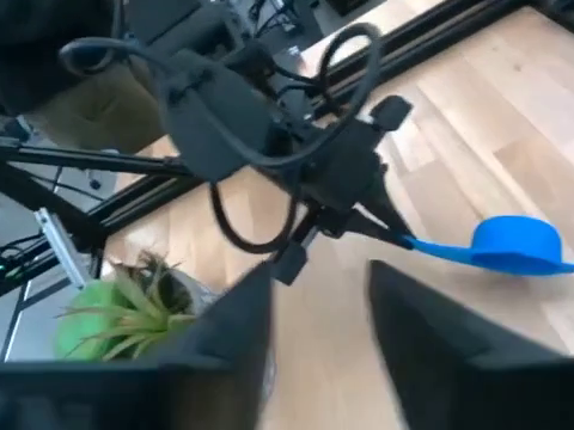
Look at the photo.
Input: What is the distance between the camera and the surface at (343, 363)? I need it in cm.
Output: I'd estimate 34.6 centimetres.
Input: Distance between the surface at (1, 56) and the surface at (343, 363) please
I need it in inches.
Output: Estimated: 23.8 inches.
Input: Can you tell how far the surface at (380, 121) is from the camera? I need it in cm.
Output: Roughly 30.4 centimetres.
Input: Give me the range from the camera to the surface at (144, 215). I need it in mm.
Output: Approximately 631 millimetres.
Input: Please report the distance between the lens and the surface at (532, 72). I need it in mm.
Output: Somewhere near 412 millimetres.
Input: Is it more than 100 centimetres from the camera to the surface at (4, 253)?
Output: No
